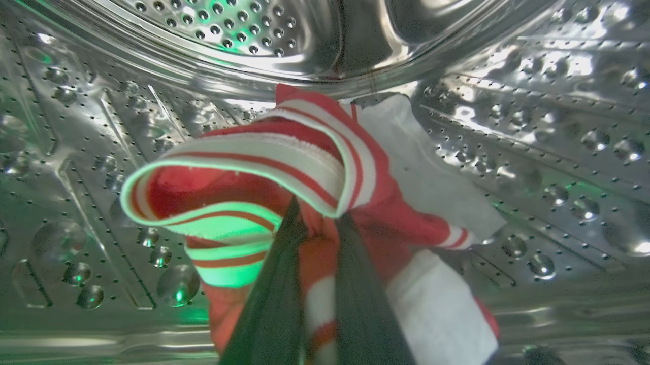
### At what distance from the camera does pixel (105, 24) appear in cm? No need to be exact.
23 centimeters

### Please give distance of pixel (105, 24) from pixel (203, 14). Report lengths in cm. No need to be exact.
9 centimeters

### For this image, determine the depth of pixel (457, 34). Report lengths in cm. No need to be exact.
26 centimeters

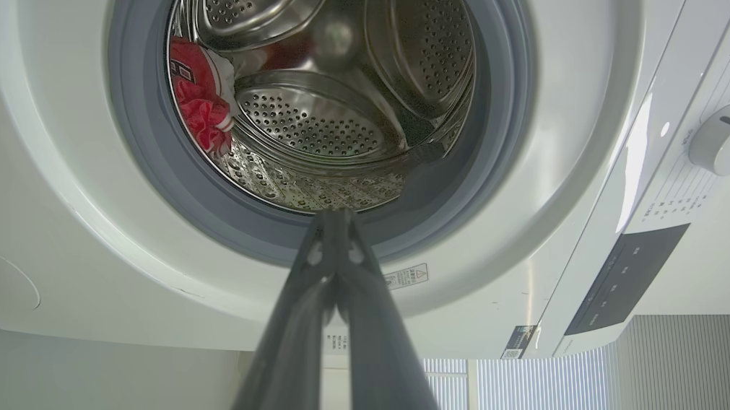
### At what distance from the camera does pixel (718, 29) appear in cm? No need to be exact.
25 centimeters

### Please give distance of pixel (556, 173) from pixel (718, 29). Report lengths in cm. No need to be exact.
15 centimeters

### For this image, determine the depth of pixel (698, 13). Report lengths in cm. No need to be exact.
24 centimeters

